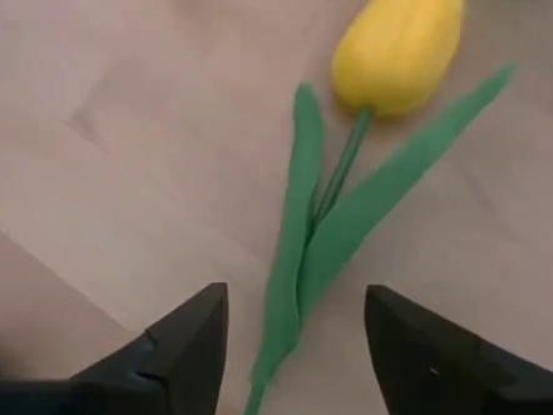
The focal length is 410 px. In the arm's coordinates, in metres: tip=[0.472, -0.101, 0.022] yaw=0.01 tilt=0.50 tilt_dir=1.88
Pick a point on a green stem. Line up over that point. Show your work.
Green stem: at (366, 113)
Spot straight below the gripper: (305, 292)
Error right in the image ≈ 0.021 m
Error up in the image ≈ 0.059 m
Image right, in the arm's axes = (cos(yaw), sin(yaw)) = (cos(0.01), sin(0.01)) = (1.000, 0.010)
Image up, in the arm's axes = (-sin(yaw), cos(yaw)) = (-0.010, 1.000)
Move = error right * image right + error up * image up = 0.021 * (1.000, 0.010) + 0.059 * (-0.010, 1.000) = (0.020, 0.059) m
Target = tip + move = (0.472, -0.101) + (0.020, 0.059) = (0.492, -0.042) m
Distance to move = sqrt(0.020^2 + 0.059^2) = 0.062 m
Lined up already (within 0.02 m)? 0.062 >= 0.02, so no
